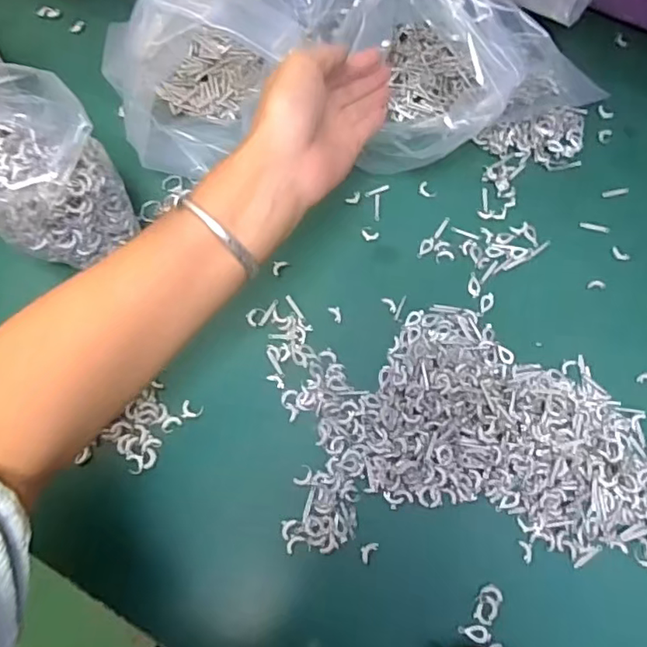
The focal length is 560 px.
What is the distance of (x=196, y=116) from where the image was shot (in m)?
0.49

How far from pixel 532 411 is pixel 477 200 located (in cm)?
18.1

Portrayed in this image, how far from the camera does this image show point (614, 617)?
365mm

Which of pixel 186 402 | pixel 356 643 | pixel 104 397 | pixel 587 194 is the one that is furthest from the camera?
pixel 587 194

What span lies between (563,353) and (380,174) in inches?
7.97

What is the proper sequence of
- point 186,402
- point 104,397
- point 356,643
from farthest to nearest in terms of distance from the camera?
1. point 186,402
2. point 356,643
3. point 104,397

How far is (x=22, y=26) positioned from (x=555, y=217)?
51.2 centimetres

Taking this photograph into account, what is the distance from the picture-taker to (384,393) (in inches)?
16.20

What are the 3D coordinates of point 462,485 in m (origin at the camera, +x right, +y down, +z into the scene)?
(0.096, 0.111, 0.391)

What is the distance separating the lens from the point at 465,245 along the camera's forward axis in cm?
45.1

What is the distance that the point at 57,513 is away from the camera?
0.39 m

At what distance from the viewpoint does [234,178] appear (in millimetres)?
288

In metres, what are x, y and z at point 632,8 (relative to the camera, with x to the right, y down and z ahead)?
(0.288, -0.294, 0.500)

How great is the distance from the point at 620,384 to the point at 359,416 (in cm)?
19.7

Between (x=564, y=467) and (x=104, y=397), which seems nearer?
(x=104, y=397)

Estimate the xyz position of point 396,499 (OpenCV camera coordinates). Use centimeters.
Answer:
(5.0, 12.0, 38.9)

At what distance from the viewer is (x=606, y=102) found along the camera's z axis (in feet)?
1.62

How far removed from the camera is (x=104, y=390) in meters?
0.28

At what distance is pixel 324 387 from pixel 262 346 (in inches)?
2.23

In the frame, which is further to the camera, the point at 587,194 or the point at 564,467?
the point at 587,194

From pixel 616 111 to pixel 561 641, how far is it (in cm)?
43.1

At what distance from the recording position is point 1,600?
234 millimetres

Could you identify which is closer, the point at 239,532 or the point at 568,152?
the point at 239,532
